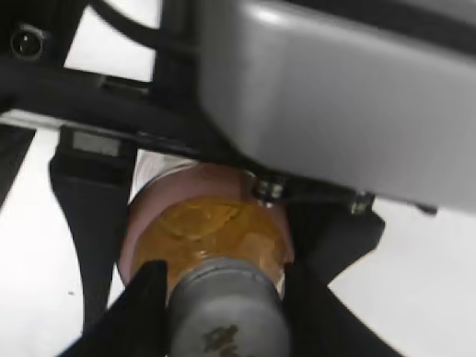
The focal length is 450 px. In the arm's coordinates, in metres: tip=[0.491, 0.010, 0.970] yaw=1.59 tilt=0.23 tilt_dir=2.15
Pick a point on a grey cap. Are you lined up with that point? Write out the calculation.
Grey cap: at (228, 332)
Where the gripper would land: (228, 298)
Offset right in the image ≈ -0.005 m
Offset up in the image ≈ 0.004 m
Image right, in the arm's axes = (cos(yaw), sin(yaw)) = (cos(1.59), sin(1.59)) = (-0.019, 1.000)
Image up, in the arm's axes = (-sin(yaw), cos(yaw)) = (-1.000, -0.019)
Move = offset right * image right + offset up * image up = -0.005 * (-0.019, 1.000) + 0.004 * (-1.000, -0.019) = (-0.004, -0.005) m
New position = tip + move = (0.491, 0.010) + (-0.004, -0.005) = (0.487, 0.005) m
Length of the move = sqrt((-0.004)^2 + (-0.005)^2) = 0.006 m
Lined up (within 0.02 m)? 0.006 < 0.02, so yes
